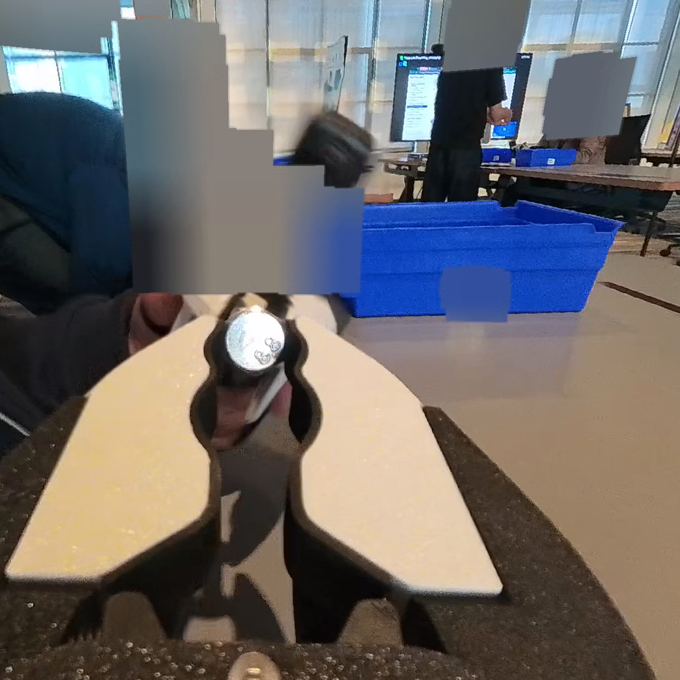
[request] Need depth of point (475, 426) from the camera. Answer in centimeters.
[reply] 36.4 centimeters
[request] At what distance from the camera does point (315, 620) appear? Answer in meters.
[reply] 0.202 meters
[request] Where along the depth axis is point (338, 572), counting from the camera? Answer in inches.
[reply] 2.7 inches
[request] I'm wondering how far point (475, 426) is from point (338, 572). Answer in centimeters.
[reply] 31.0 centimeters
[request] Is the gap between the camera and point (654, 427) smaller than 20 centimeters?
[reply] nope
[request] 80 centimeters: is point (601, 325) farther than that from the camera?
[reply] nope
